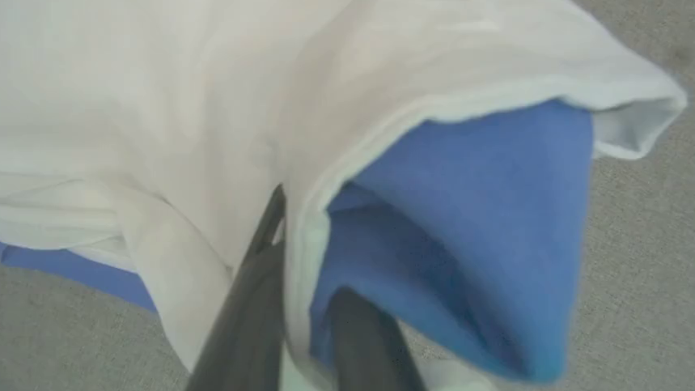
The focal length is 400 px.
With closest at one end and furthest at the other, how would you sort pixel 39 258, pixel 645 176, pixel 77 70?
1. pixel 77 70
2. pixel 39 258
3. pixel 645 176

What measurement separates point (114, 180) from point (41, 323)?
0.087 metres

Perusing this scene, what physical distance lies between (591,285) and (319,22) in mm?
182

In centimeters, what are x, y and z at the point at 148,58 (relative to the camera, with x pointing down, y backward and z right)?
(-5.6, -15.0, -8.1)

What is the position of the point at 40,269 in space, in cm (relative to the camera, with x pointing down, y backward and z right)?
(3.6, -17.4, -14.5)

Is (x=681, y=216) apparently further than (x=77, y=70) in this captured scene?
Yes

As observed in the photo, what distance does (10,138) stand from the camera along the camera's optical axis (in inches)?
5.76

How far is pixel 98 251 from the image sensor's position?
0.163 m

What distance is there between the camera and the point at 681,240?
225mm

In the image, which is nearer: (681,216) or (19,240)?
(19,240)

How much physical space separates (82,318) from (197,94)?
0.124 metres

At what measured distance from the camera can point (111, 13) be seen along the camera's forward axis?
0.146 m

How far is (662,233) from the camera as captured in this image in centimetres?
22.2

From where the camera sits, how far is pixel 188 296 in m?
0.153

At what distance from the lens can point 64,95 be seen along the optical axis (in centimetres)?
14.6

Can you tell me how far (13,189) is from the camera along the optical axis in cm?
14.8

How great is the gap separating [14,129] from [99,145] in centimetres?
3.6
